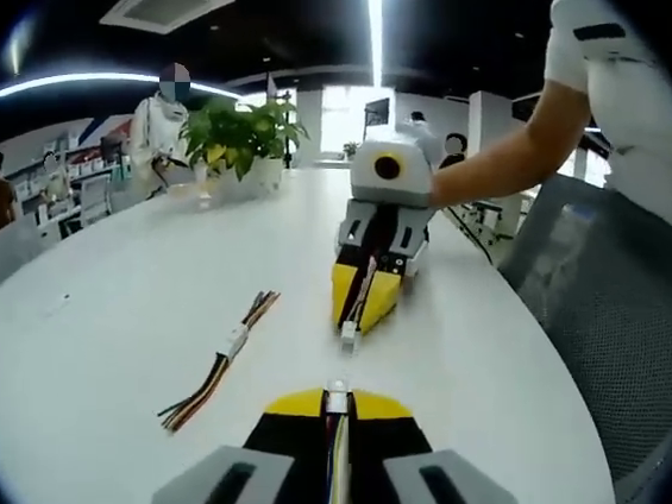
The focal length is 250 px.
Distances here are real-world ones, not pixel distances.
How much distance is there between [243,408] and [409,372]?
0.362 ft

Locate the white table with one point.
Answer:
(118, 335)

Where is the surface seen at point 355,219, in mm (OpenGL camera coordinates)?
(18, 31, -234)

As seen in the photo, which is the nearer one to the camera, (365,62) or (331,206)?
(331,206)

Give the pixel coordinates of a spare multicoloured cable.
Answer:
(219, 363)

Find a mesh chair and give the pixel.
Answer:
(623, 300)

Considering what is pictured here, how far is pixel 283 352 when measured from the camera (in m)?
0.167

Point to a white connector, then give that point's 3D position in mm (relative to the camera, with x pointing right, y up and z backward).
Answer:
(349, 331), at (9, -55, -169)

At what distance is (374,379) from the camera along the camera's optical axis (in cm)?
14.5

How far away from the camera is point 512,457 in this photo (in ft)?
0.253

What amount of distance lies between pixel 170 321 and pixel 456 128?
5.951 m

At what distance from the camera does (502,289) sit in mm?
253

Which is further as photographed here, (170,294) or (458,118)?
(458,118)

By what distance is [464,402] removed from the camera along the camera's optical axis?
0.121 m

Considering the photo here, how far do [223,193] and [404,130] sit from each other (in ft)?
1.869

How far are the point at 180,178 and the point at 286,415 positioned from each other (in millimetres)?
1357

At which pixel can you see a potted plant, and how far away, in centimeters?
[239, 139], 58.4 centimeters

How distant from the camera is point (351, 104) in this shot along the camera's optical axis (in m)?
4.820

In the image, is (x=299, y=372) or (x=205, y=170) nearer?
(x=299, y=372)

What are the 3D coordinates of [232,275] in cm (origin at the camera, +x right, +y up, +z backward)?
(-12.0, -2.5, -27.4)

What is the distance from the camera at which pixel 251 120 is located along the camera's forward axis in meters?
0.584

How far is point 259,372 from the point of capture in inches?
5.82
